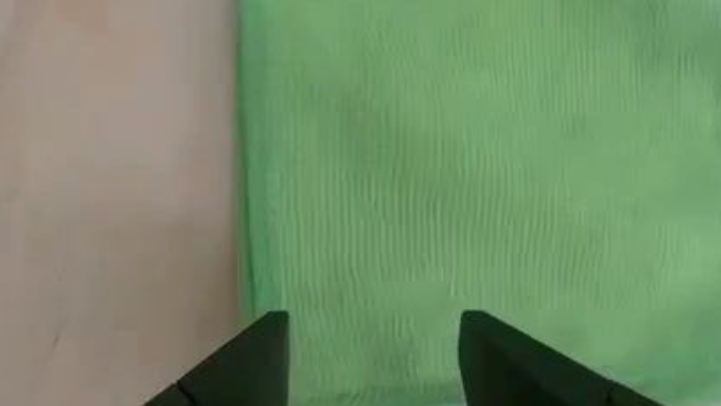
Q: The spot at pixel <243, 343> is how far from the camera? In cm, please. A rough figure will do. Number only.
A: 9
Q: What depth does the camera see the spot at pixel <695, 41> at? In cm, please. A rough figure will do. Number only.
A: 18
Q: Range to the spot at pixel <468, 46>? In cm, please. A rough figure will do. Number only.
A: 16
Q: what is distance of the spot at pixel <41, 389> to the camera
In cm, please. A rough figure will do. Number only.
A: 12
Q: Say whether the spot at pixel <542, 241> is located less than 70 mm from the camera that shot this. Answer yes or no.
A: no
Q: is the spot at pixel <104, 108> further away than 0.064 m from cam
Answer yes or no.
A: yes
